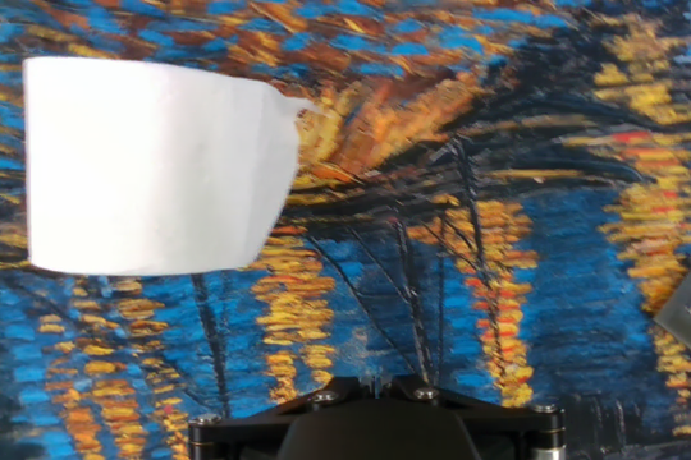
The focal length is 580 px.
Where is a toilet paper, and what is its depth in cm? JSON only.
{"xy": [163, 141], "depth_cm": 29.5}
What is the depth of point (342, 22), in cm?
37.2
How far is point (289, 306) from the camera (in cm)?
39.8
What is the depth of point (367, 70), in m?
0.375
